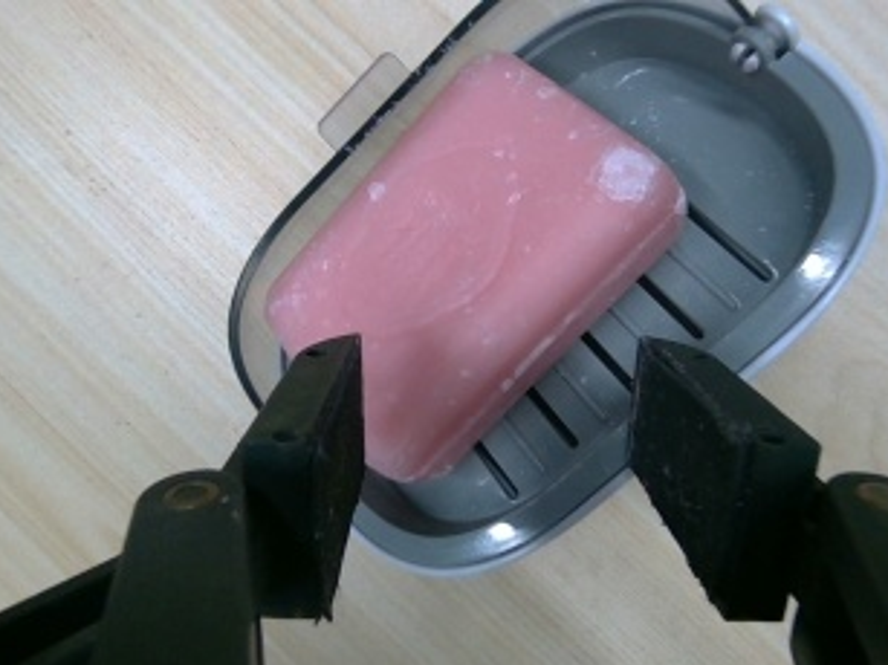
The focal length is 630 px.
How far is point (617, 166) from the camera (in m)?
0.131
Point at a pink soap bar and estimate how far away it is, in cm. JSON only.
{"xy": [493, 235], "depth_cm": 13.7}
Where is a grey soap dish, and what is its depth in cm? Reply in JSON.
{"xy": [498, 498], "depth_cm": 15.0}
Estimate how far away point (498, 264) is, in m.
0.137
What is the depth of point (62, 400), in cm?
19.5
